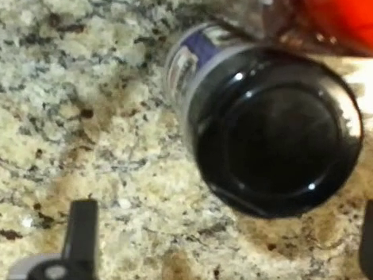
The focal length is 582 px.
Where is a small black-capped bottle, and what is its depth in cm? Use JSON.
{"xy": [270, 128], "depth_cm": 14.6}
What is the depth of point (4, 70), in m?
0.252
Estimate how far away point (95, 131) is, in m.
0.261
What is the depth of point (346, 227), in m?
0.277
